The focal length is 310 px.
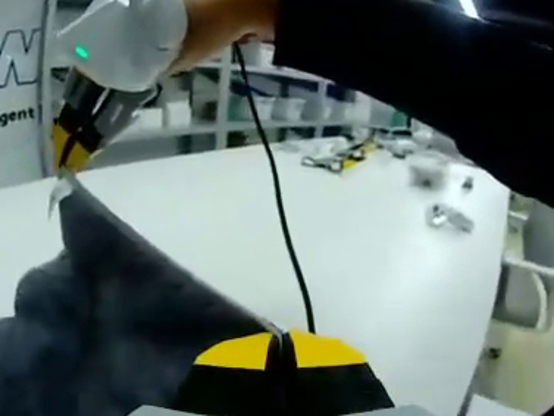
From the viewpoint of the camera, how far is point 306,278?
1.592 ft

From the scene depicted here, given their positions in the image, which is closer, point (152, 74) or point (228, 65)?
point (152, 74)

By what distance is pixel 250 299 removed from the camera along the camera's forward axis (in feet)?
1.40

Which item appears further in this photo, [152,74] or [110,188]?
[110,188]

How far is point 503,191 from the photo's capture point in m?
1.10

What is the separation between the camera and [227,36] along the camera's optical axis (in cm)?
21.6

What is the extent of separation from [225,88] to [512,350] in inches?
112.64

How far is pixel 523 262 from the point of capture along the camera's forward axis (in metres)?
0.66

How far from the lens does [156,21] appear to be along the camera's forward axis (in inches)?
5.73

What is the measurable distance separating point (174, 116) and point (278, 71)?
3.937ft

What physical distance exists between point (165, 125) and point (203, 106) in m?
0.71

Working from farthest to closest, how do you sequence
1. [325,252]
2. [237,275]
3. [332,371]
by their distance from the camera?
[325,252] → [237,275] → [332,371]

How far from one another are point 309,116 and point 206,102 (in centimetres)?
139.8

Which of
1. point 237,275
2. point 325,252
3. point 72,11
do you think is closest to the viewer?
point 237,275

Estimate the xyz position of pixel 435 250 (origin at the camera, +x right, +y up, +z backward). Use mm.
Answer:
(333, -92, -591)

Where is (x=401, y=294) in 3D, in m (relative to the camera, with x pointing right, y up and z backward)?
(0.195, -0.137, -0.449)

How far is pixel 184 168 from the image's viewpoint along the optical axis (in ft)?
3.52

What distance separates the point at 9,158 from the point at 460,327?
292.2 centimetres

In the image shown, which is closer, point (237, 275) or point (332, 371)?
point (332, 371)

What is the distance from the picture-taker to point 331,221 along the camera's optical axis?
0.71 m

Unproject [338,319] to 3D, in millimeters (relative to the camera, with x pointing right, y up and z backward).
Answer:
(82, -150, -394)

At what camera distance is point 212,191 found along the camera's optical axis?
0.84 meters

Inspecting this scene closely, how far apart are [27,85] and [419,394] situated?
114.00 inches
